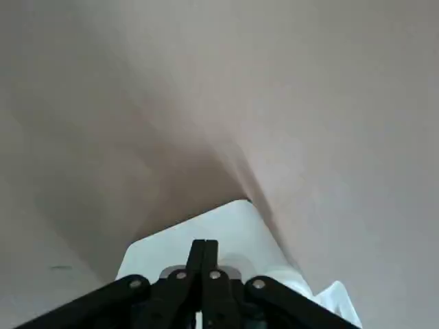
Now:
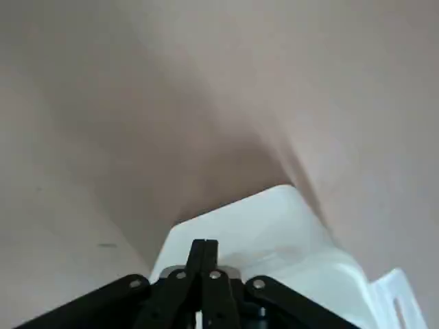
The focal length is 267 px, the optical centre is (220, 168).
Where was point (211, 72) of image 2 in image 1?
[165, 91]
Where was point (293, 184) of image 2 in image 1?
[249, 199]
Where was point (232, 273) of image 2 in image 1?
on the gripper
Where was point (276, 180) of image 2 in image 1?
[233, 195]
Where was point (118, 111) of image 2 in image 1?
[66, 129]
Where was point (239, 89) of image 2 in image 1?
[193, 108]
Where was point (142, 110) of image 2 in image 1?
[93, 128]
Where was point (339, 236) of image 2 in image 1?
[293, 245]
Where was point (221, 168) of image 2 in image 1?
[178, 185]
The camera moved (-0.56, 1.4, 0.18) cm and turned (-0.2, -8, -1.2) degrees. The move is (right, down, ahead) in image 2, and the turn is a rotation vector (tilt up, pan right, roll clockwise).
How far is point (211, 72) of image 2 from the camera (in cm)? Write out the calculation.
Match in image 1: (165, 91)
Lens distortion: small
Corrected for the turn = (165, 91) rotated by (0.2, 8, 1.2) degrees = (205, 91)
Shift in y = 91 - 72 = 19 px
Pixels from centre = 91 - 168 = -77 px
Depth = (focal length * move down - pixels from centre * move ahead) / shift = (267 * 1.4 - (-77) * 0.18) / 19 = (373.8 - (-13.86)) / 19 = 387.66 / 19 = 20.4 cm
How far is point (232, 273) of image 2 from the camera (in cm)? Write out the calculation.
Match in image 1: it moves with the camera, so can't triangulate
Depth by eye ~ 12.3 cm
